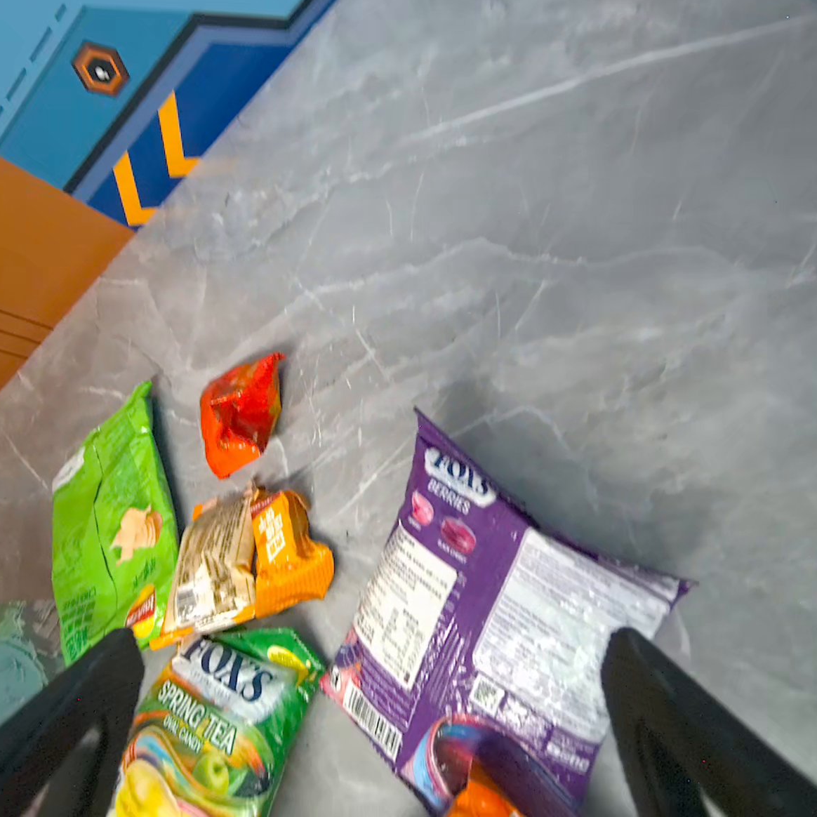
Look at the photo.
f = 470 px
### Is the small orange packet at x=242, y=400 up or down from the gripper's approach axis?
down

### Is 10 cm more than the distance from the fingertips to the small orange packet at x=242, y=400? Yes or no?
no

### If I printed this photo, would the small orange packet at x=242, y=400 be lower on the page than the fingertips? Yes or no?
no

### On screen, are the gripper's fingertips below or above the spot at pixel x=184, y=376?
below

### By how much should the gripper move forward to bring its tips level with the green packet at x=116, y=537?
24.7 cm

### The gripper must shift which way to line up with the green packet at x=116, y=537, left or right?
left

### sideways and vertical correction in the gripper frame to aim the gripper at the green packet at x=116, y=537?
left by 21.4 cm, then down by 20.6 cm

